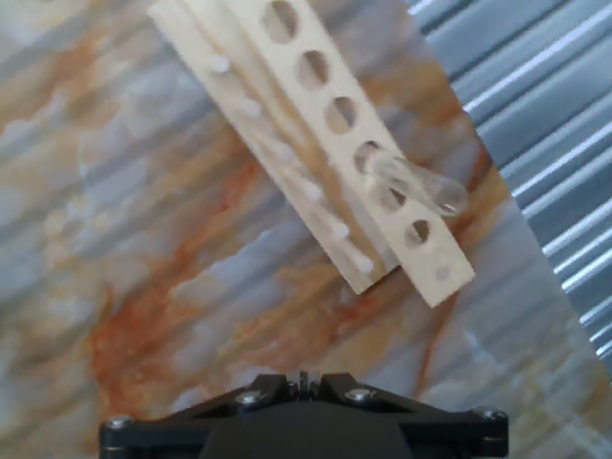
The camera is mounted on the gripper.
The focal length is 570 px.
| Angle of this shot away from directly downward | 24 degrees |
